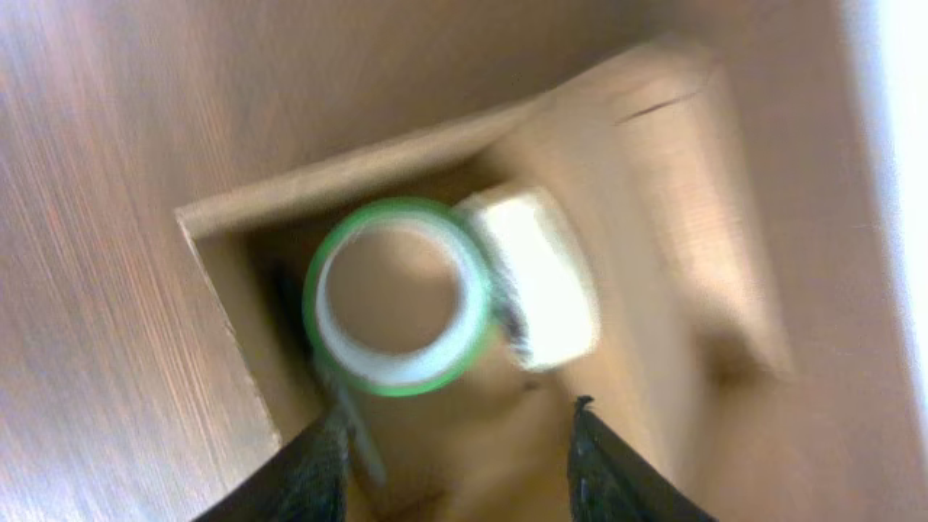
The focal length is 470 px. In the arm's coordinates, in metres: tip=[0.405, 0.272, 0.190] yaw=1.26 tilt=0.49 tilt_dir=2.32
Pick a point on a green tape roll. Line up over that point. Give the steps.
Green tape roll: pixel (395, 376)
Where the gripper would land: (379, 316)
Offset right in the picture ≈ 0.006 m
Offset up in the picture ≈ -0.029 m
Picture right, in the arm's axes = (cos(yaw), sin(yaw)) = (cos(1.26), sin(1.26)) = (0.306, 0.952)
Picture up, in the arm's axes = (-sin(yaw), cos(yaw)) = (-0.952, 0.306)
Move = offset right * picture right + offset up * picture up = 0.006 * (0.306, 0.952) + (-0.029) * (-0.952, 0.306) = (0.029, -0.003) m
Goal = tip + move = (0.405, 0.272) + (0.029, -0.003) = (0.434, 0.269) m
Distance to move = sqrt(0.029^2 + (-0.003)^2) = 0.029 m
Lined up before moving (within 0.02 m)? 0.029 >= 0.02, so no
